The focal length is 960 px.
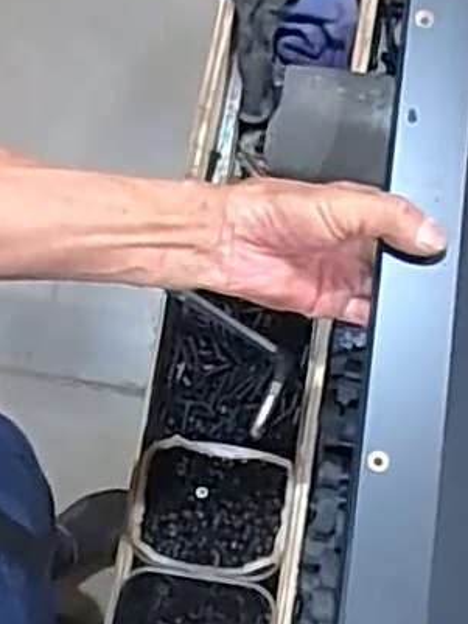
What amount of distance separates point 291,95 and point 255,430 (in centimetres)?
29.8

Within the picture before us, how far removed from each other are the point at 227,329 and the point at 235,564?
19.6 centimetres

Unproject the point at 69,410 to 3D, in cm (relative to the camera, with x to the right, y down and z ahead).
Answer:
(-24.3, 14.6, 141.9)

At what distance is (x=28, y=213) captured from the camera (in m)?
0.475

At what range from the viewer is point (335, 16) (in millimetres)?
927

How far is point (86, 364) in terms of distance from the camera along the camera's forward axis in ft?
4.698

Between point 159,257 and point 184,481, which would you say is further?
point 184,481

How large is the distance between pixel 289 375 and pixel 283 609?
0.189 m

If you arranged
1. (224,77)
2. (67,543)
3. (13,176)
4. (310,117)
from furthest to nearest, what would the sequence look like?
(67,543), (224,77), (310,117), (13,176)

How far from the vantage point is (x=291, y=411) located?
0.796 m

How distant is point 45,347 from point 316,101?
36.52 inches

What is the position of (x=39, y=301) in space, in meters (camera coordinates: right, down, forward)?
(-0.288, -0.015, 1.442)

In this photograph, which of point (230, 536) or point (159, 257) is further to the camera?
point (230, 536)

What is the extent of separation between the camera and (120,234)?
1.660ft

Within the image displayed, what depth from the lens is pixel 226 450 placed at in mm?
765

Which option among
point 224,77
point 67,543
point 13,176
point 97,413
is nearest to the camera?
point 13,176

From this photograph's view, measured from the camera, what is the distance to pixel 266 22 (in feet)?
2.975

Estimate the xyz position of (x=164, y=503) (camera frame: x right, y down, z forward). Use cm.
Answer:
(-5.7, 15.6, 77.5)

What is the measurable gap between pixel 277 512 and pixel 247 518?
28 millimetres

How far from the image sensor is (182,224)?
20.27 inches

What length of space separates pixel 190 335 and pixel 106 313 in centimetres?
63.7

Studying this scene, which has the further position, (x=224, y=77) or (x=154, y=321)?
(x=154, y=321)

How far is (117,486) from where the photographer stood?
54.29 inches
